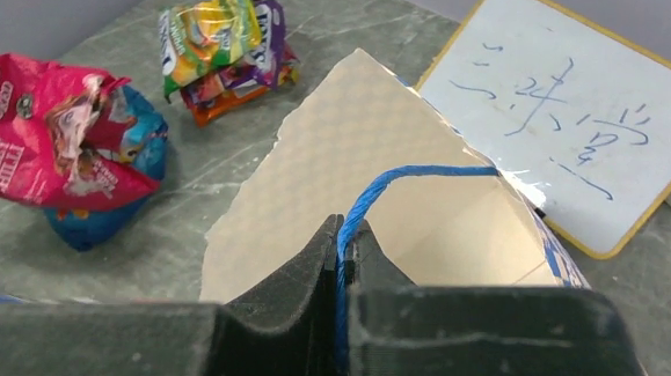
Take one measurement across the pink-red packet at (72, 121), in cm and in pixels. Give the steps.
Real span ≈ 15.2 cm
Edges: (72, 66), (72, 208)
Span in the image = 208 - 66 = 142 px
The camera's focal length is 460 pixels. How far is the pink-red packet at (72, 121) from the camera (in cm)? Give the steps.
Distance from the camera = focal length × real span / span in the image = 460 × 15.2 / 142 = 49.2 cm
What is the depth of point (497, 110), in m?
0.54
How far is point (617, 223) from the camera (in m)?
0.47
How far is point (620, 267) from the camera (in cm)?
49.4
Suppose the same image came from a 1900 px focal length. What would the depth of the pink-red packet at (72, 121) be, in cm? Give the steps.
Distance from the camera = focal length × real span / span in the image = 1900 × 15.2 / 142 = 203.4 cm
